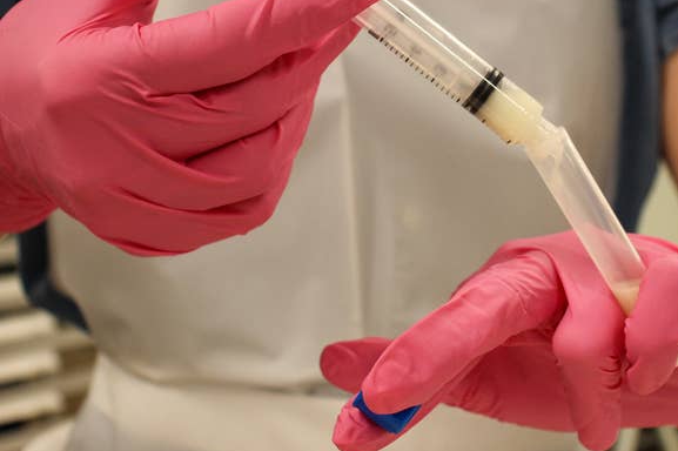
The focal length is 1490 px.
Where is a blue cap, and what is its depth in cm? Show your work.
Location: (389, 418)
Edge pixels: (351, 402), (408, 422)
Span in pixels = sqrt((408 - 351)**2 + (422 - 402)**2) = 60 px
True span ~ 1.9 cm
Distance from the camera = focal length * true span / span in pixels = 1490 * 1.9 / 60 = 47.2 cm
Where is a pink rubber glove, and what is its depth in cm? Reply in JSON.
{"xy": [575, 349], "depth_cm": 50.1}
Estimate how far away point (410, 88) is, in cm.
65.1
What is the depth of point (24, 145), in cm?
50.7
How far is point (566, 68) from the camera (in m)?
0.679
